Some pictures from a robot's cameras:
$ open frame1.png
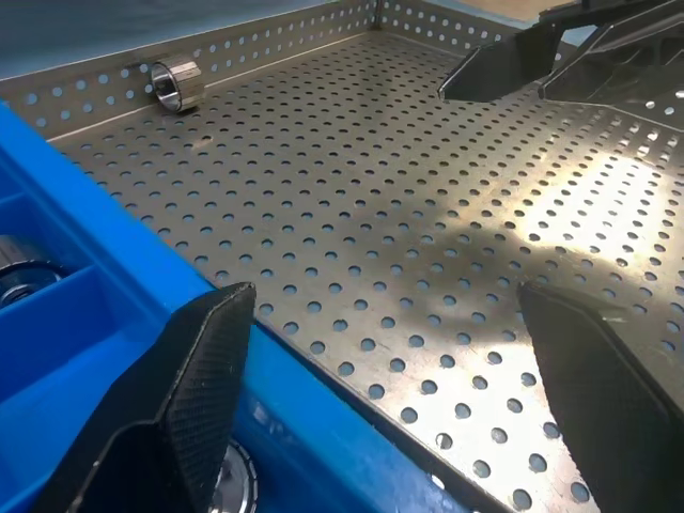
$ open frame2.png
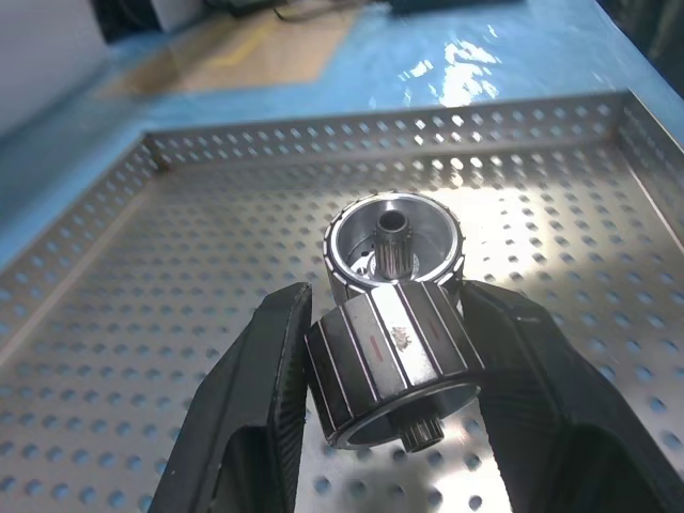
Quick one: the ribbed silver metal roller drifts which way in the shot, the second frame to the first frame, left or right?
Left.
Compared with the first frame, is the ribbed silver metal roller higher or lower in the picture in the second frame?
Lower.
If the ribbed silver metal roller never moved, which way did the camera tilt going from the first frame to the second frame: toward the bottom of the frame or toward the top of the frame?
Toward the top of the frame.
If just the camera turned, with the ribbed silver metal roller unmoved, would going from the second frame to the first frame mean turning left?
No.
